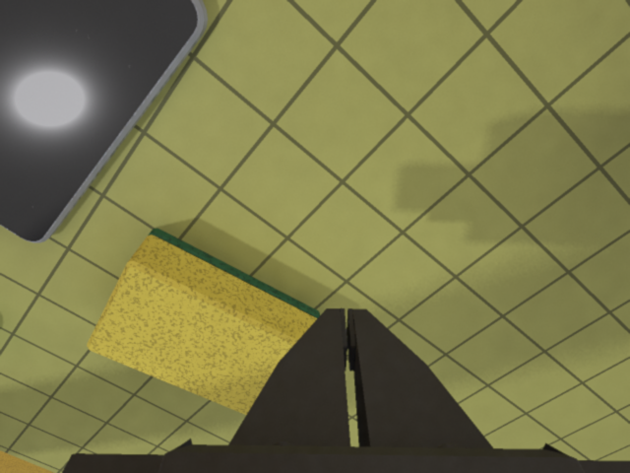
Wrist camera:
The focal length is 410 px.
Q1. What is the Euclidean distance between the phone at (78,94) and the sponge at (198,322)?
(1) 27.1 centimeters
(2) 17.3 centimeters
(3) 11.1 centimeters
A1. (3)

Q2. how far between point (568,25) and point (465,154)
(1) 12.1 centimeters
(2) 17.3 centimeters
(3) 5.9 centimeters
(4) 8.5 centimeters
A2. (3)

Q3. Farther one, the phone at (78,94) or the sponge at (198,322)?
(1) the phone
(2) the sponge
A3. (2)

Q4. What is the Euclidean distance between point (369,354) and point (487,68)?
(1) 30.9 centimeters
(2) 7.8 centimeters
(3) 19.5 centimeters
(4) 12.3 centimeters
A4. (4)

